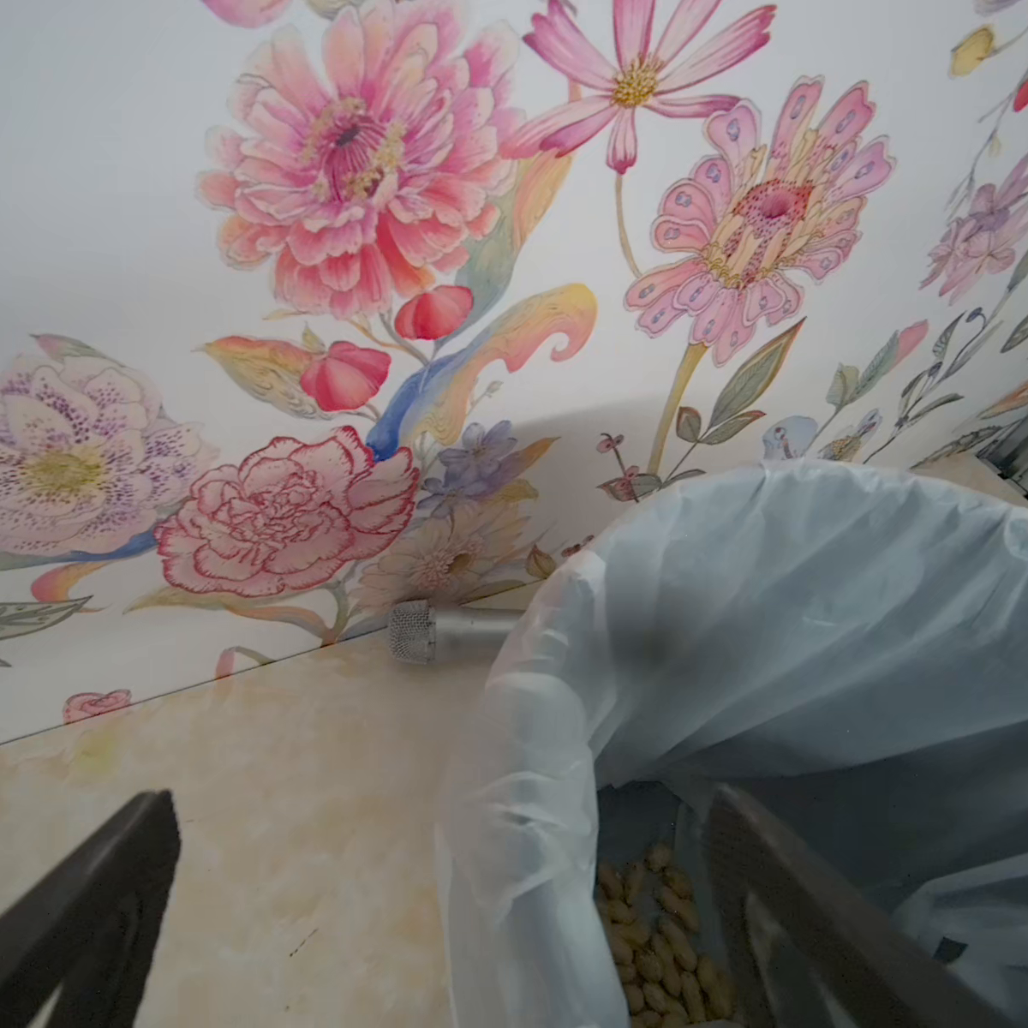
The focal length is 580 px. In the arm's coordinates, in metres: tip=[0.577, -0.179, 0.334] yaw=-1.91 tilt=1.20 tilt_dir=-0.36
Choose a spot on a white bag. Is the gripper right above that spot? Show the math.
White bag: pixel (990, 708)
Where the gripper would land: (426, 990)
Offset right in the picture ≈ 0.221 m
Offset up in the picture ≈ 0.067 m
Picture right, in the arm's axes = (cos(yaw), sin(yaw)) = (cos(-1.91), sin(-1.91)) = (-0.333, -0.943)
Picture up, in the arm's axes = (-sin(yaw), cos(yaw)) = (0.943, -0.333)
Move = offset right * picture right + offset up * picture up = 0.221 * (-0.333, -0.943) + 0.067 * (0.943, -0.333) = (-0.010, -0.231) m
Goal = tip + move = (0.577, -0.179) + (-0.010, -0.231) = (0.567, -0.410) m
Length of the move = sqrt((-0.010)^2 + (-0.231)^2) = 0.231 m
Lined up (within 0.02 m)? 0.231 >= 0.02, so no
